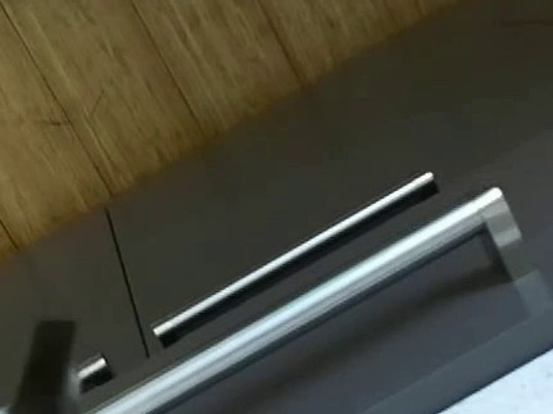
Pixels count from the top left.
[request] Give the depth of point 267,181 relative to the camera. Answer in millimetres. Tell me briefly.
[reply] By my estimate, point 267,181 is 786 mm from the camera.
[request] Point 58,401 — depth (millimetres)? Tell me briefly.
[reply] In camera coordinates, point 58,401 has a depth of 125 mm.
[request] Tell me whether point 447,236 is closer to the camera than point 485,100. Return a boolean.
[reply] true
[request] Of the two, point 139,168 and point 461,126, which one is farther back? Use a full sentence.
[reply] Looking at point 139,168 and point 461,126, the one further back is point 139,168.
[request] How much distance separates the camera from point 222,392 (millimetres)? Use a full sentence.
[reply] From the viewpoint of this photo, point 222,392 is 390 mm away.
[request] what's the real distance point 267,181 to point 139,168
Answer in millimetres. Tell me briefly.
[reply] Point 267,181 and point 139,168 sit about 409 mm from each other.
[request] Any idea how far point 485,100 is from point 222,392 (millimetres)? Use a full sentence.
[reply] Measured point to point, point 485,100 and point 222,392 are 365 mm apart.
